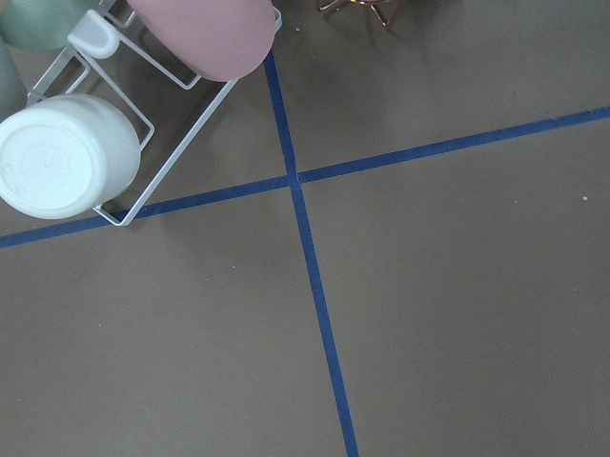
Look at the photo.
What is the distance between the surface at 457,100 and the surface at 488,344, measured point to point? Answer in inches. -> About 8.5 inches
how far away is the surface at 137,39 from the surface at 102,89
Answer in inches. -> About 2.1 inches
What distance is the surface at 102,89 from the camera at? Answer in inches. -> About 15.3 inches
What is the distance between the camera and the surface at 390,45? Answer in inches. -> About 15.3 inches
For this image, is the surface at 366,27 less than 10 inches away from the camera? (Y/N) -> N
Tell me how far into the scene the surface at 39,397 sits, measured from the camera. Answer in inches. -> About 15.4 inches
From the camera, how far is the surface at 457,100? Answer in inches. -> About 15.3 inches
What depth would a depth sensor at the camera report for the surface at 137,39? Answer in inches. -> About 15.2 inches
